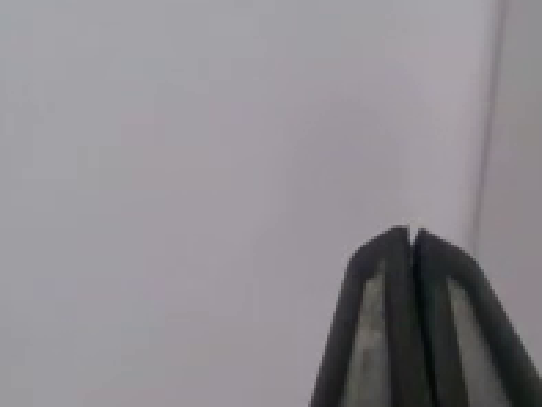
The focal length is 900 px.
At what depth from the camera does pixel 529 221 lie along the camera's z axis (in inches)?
22.09

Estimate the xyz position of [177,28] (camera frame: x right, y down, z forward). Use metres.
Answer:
(-0.062, -0.116, 0.629)

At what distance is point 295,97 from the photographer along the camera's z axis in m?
0.657

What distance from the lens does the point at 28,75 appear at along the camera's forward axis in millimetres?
644

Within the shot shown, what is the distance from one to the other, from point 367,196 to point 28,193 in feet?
0.845

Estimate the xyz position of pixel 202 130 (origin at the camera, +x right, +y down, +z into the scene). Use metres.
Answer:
(-0.049, -0.051, 0.671)

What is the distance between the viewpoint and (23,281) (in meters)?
0.745

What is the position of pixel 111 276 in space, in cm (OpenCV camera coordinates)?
(-12.9, 6.1, 74.3)

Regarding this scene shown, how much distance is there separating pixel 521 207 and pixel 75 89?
1.042 ft

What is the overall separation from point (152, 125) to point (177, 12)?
87 millimetres

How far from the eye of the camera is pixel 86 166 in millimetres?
685

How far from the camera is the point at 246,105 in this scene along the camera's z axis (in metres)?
0.660

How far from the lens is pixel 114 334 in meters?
0.778

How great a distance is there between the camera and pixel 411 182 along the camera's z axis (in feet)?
2.286

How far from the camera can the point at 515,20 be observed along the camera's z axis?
582mm

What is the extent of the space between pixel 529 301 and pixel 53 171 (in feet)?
1.178
